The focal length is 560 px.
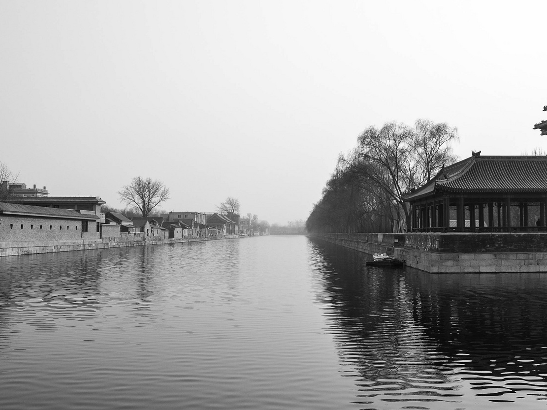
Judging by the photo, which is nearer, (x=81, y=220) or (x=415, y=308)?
(x=415, y=308)

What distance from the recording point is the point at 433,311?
56.9ft

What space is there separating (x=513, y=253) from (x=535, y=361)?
69.9 feet

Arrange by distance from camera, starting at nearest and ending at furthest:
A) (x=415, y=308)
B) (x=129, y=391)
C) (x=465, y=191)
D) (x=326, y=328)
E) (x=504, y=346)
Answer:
(x=129, y=391), (x=504, y=346), (x=326, y=328), (x=415, y=308), (x=465, y=191)

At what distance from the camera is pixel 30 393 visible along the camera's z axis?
914 centimetres

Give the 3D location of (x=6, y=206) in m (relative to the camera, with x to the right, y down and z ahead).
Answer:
(-22.66, 0.14, 48.93)

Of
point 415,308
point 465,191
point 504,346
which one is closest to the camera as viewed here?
point 504,346

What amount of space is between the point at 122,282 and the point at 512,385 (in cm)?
2057

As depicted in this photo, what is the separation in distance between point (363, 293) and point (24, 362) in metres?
14.1

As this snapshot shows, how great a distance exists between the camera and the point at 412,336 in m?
13.5

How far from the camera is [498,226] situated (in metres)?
33.1

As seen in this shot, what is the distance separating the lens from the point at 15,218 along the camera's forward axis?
49.9 metres

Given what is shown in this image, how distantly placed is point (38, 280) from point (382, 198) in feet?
140

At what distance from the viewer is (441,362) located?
11040 mm

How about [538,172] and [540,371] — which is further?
[538,172]

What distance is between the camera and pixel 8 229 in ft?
160

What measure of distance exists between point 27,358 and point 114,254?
41811 mm

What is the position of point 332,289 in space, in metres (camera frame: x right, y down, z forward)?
(2.57, 3.64, 24.13)

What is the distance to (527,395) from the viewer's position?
8.78 m

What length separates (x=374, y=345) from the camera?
1251 cm

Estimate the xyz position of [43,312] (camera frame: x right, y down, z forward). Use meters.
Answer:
(-6.79, 3.19, 17.06)

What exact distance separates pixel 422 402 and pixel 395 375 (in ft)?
4.94
